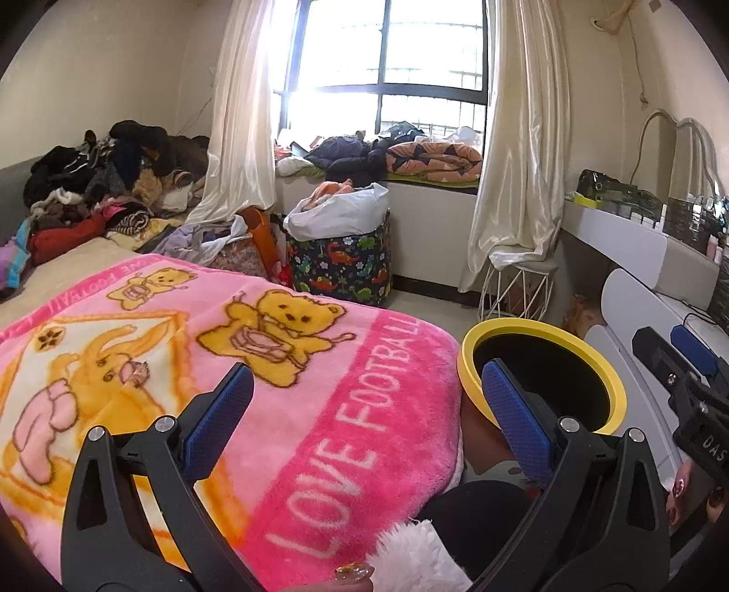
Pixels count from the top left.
How far back from the lens is the spot at pixel 218,441? 73 mm
How far back from the lens is the spot at pixel 160,345? 324 mm
How far back from the lens is the spot at pixel 334,66? 1942 mm
How far back from the lens is the spot at pixel 350,224? 1183 mm
How far back from the lens is the spot at pixel 408,418? 277 mm
